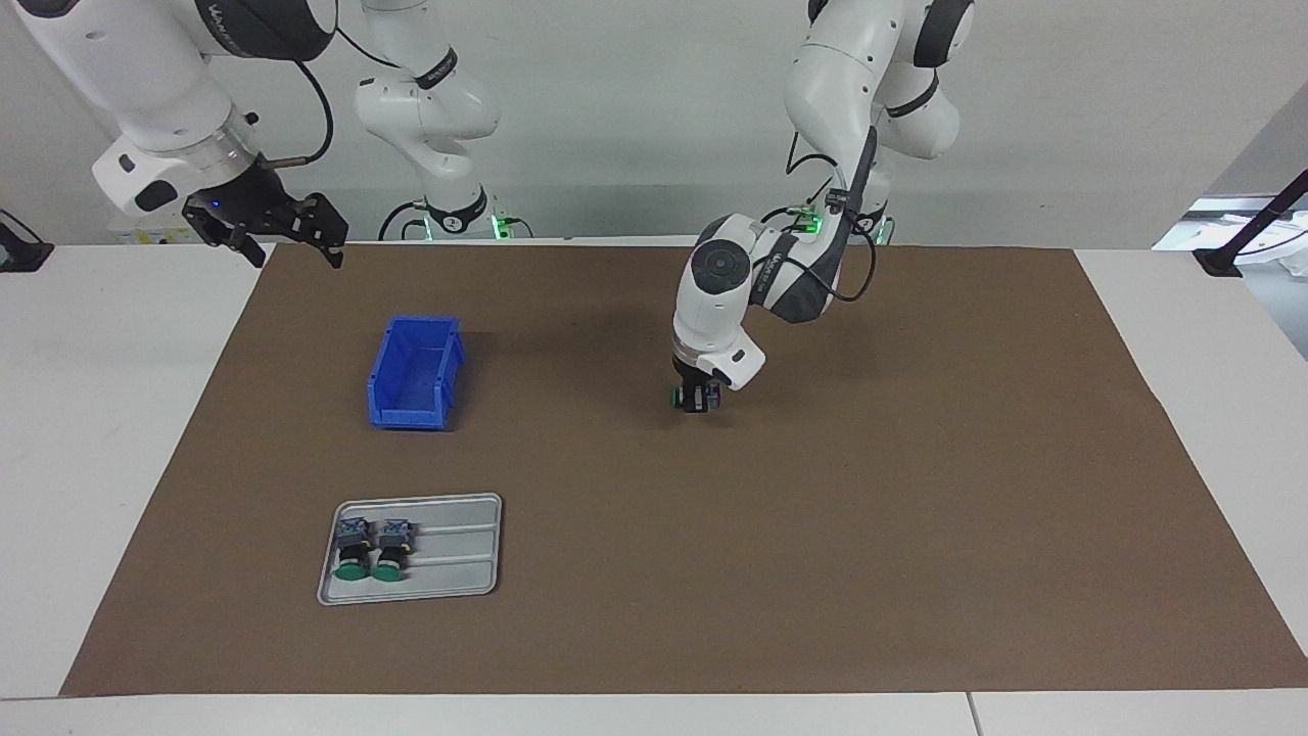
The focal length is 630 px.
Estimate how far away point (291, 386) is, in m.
1.037
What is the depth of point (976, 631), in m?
0.831
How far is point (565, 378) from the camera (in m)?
1.057
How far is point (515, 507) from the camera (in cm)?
92.0
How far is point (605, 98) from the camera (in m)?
1.655
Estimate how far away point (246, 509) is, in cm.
91.0
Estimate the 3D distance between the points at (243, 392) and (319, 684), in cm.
50.1
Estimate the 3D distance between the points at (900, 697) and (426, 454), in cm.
73.8
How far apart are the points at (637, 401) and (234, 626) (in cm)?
62.9
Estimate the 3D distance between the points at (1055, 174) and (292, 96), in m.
2.170
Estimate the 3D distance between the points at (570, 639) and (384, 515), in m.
0.323
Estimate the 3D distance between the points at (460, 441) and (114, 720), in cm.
51.7
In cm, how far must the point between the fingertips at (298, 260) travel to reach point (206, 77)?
24.2
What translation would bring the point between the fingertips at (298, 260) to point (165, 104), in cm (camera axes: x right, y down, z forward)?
3.0, -8.1, -24.0
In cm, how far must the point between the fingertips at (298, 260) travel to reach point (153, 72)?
28.0
